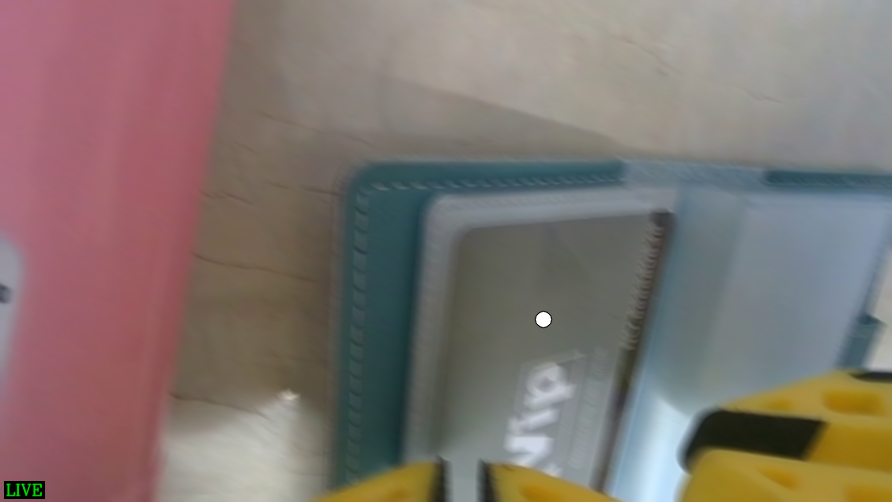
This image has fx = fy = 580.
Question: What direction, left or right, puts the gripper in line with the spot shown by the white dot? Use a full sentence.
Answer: The side of the gripper that the spot shown by the white dot is on is the right.

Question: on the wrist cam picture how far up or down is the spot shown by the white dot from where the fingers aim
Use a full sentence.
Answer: In the wrist camera image, the vertical offset of the spot shown by the white dot from the gripper's pointing line is 2.0 centimetres up.

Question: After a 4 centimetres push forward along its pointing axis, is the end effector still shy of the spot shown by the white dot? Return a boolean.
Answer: False

